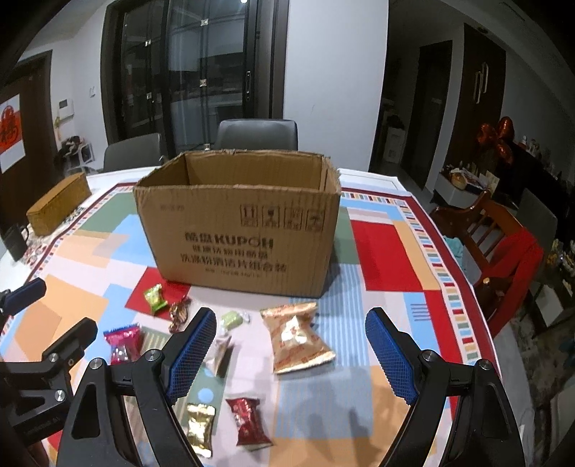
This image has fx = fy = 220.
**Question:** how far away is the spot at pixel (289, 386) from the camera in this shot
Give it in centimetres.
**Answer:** 20.1 cm

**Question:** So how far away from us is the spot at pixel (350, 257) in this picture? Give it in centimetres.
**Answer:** 35.7 cm

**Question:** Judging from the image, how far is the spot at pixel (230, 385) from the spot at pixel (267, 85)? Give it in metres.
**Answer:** 1.519 m

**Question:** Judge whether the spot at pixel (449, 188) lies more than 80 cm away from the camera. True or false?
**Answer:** true

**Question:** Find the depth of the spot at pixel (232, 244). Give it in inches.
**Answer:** 9.3 in

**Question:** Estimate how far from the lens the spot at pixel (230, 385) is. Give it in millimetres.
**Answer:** 197 mm

